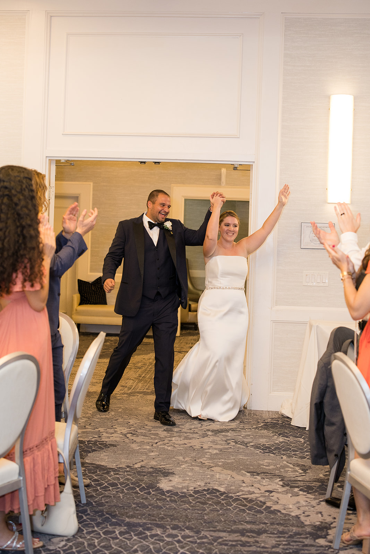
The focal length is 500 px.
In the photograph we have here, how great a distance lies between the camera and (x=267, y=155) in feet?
14.8

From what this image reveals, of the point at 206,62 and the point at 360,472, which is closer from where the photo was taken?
the point at 360,472

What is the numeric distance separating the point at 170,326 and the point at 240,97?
2.14m

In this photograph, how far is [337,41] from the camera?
14.7ft

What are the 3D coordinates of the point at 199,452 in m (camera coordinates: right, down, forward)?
(0.10, 1.19, 3.40)

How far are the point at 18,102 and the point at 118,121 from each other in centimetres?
93

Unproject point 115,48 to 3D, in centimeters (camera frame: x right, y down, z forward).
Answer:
(-63, -206, 454)

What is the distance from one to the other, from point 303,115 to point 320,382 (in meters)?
2.77

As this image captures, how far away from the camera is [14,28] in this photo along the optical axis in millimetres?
4582

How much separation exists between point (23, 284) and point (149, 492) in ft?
4.70

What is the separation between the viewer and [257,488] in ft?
9.42

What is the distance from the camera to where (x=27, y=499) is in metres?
2.02

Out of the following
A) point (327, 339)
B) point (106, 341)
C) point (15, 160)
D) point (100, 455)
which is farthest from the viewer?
point (106, 341)

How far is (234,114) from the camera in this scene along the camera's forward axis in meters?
4.53

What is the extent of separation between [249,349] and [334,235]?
2296 millimetres

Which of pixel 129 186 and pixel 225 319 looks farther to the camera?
pixel 129 186

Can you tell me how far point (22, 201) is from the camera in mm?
2041

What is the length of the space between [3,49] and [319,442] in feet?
13.9

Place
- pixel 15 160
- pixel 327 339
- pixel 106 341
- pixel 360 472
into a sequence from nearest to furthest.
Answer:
pixel 360 472, pixel 327 339, pixel 15 160, pixel 106 341

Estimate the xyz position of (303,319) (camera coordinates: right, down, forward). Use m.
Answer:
(1.06, 0.38, 4.52)

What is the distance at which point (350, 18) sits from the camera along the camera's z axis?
4.47m

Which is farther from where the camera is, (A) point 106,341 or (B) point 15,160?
(A) point 106,341

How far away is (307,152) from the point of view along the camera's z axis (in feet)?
14.8
